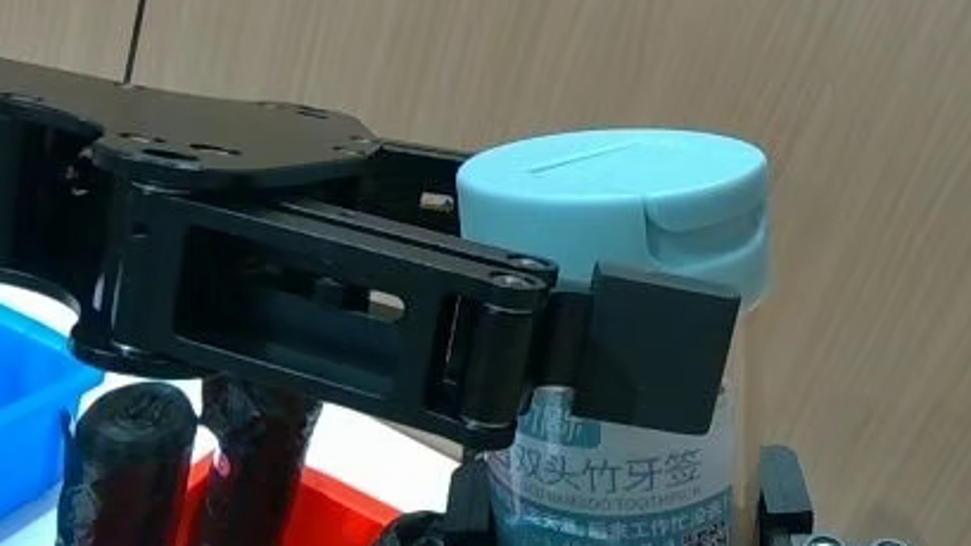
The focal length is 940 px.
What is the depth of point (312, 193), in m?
0.121
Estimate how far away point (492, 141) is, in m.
0.584
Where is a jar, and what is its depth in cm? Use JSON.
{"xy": [625, 523], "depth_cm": 13.2}
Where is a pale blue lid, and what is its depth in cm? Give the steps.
Pixel: (646, 198)
Edges: (460, 185), (766, 222)
Apparent size = √((766 - 460)² + (222 - 185)²) = 308 px
Real size ≈ 4.1 cm
Distance from the camera = focal length × real size / apparent size = 940 × 4.1 / 308 = 12.5 cm
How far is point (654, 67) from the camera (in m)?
0.546
